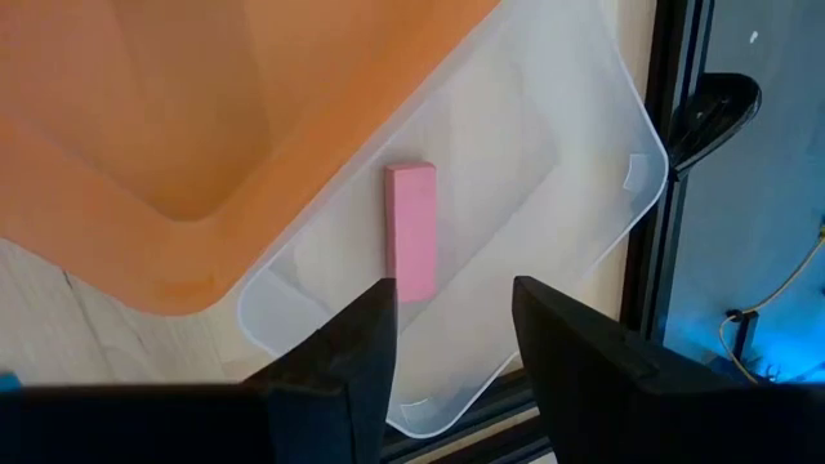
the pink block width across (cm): 2.6
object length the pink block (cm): 7.7
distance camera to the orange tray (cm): 17.6
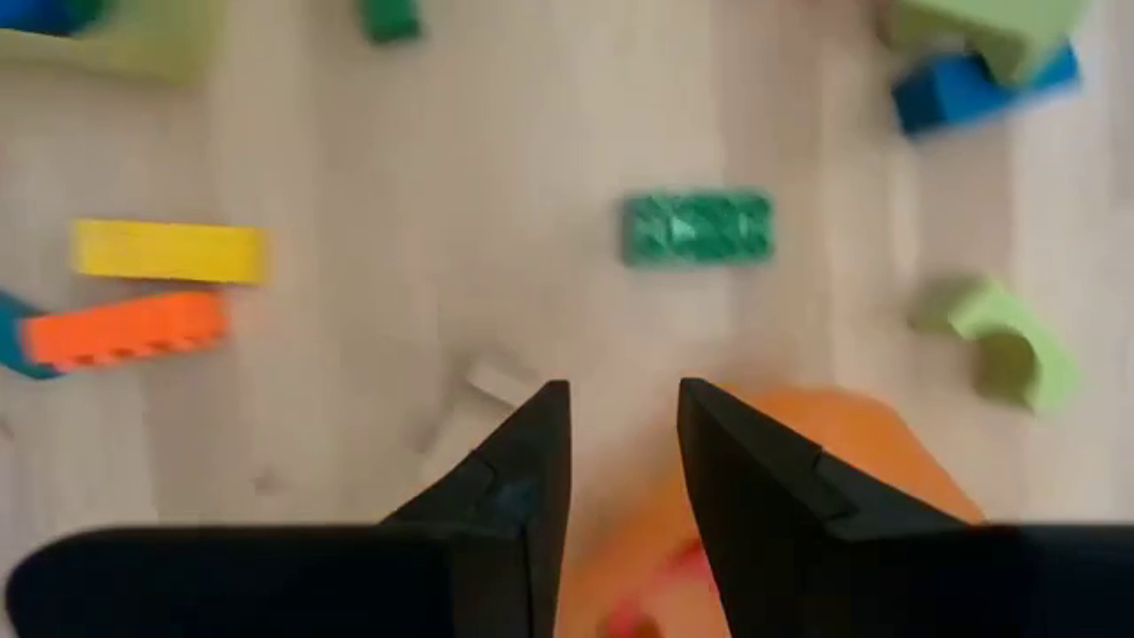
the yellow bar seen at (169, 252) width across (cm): 2.5
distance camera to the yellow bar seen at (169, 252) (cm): 25.0
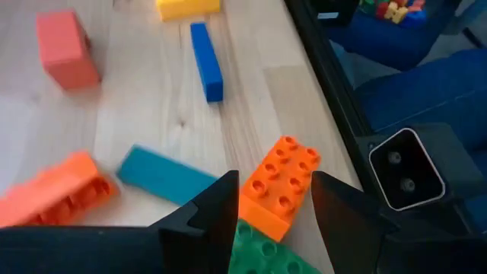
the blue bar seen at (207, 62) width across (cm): 1.6
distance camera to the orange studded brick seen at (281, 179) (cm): 14.2
